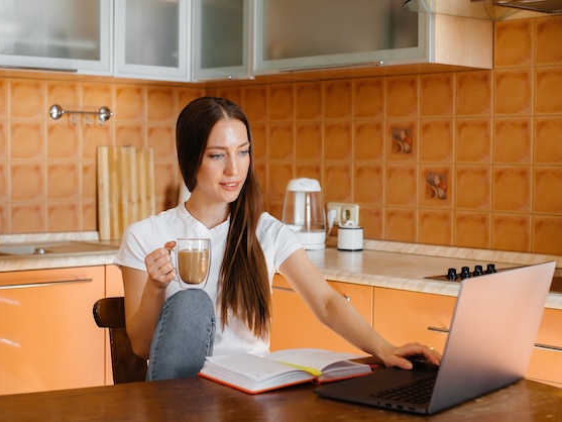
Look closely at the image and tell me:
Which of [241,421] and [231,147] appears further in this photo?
[231,147]

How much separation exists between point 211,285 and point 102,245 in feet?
5.58

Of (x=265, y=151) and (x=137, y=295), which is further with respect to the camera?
(x=265, y=151)

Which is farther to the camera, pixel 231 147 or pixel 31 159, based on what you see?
pixel 31 159

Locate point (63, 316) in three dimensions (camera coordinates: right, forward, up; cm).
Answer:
(-80, 337, -38)

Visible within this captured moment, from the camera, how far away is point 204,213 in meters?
2.29

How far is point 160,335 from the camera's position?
5.90 feet

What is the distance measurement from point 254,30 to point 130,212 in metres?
1.02

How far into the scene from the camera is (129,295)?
2142 mm

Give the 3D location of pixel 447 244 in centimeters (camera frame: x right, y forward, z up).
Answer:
(63, 350, -13)

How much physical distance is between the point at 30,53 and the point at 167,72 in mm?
614

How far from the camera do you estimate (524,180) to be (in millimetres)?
3251

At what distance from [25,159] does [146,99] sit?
2.09 feet

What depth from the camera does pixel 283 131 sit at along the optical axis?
161 inches

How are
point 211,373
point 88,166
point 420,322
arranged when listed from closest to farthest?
point 211,373 < point 420,322 < point 88,166

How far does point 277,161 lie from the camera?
413cm

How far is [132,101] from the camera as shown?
4185mm

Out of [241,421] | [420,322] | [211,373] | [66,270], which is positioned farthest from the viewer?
[66,270]

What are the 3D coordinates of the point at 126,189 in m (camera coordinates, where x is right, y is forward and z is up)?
(-0.69, 4.13, 0.10)

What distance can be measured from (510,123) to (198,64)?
4.63 ft

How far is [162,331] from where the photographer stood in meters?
1.79

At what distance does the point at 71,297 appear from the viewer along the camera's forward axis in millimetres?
3370

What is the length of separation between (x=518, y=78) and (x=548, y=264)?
5.64ft
